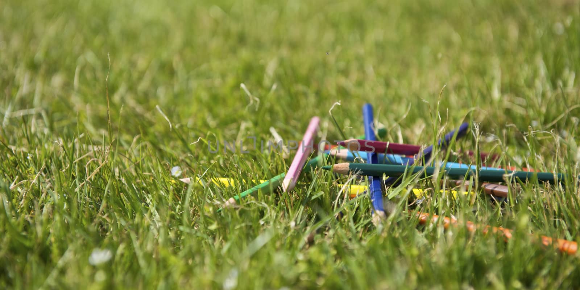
**What's the distance between the blue pencil at [392, 158] and the pink pencil at [301, 155]?**
approx. 2.8 inches

**To pick up the dark blue pencil at [373, 160], how wide is it across?**
approx. 0.3 inches

**Work out how long the green pencil at [448, 171] is.**
approx. 6.4 inches

